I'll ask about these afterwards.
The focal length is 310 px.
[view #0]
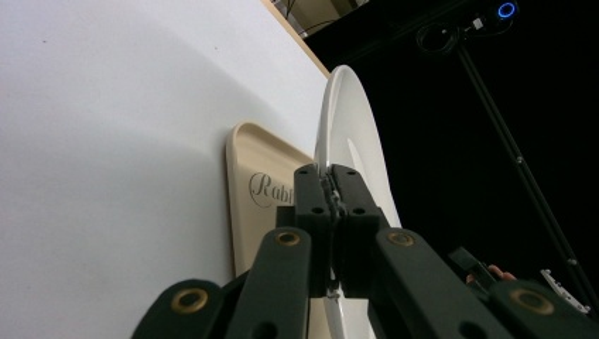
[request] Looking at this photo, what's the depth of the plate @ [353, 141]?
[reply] The camera's distance to the plate @ [353, 141] comes out to 24.0 cm.
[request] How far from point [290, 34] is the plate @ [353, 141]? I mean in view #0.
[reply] The vector from the plate @ [353, 141] to point [290, 34] has a length of 30.4 cm.
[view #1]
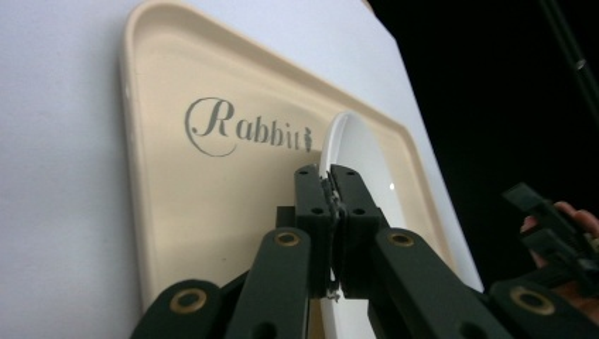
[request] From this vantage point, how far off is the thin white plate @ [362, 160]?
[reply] The thin white plate @ [362, 160] has a depth from the camera of 23.8 cm.
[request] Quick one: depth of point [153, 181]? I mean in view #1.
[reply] The camera sees point [153, 181] at a depth of 11.4 cm.
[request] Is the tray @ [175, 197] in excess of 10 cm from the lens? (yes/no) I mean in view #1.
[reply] yes
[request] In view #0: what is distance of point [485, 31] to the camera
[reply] In camera coordinates, point [485, 31] has a depth of 116.0 cm.
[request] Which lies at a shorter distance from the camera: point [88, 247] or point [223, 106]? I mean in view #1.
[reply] Of point [88, 247] and point [223, 106], the shallower in depth is point [88, 247].
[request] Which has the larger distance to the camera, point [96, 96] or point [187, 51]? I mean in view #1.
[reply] Between point [187, 51] and point [96, 96], the one that lies farther from the camera is point [187, 51].
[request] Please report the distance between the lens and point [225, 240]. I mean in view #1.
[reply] The distance from the camera to point [225, 240] is 13.3 cm.
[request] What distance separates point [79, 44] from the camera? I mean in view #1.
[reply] Point [79, 44] has a depth from the camera of 10.9 cm.
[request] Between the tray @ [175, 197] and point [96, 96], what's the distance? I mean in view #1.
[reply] A straight line from the tray @ [175, 197] to point [96, 96] would be 4.5 cm long.
